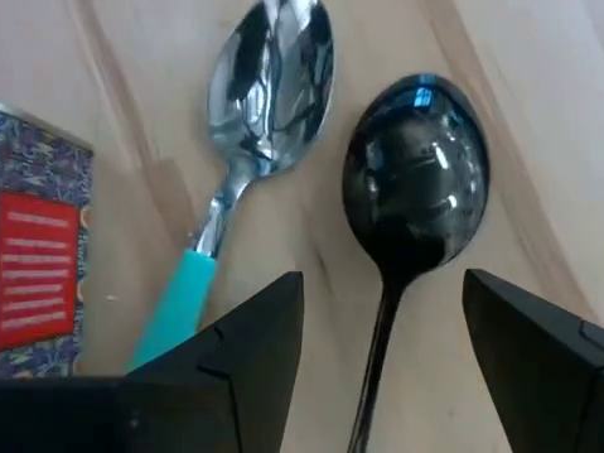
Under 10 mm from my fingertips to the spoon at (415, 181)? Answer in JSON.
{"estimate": false}

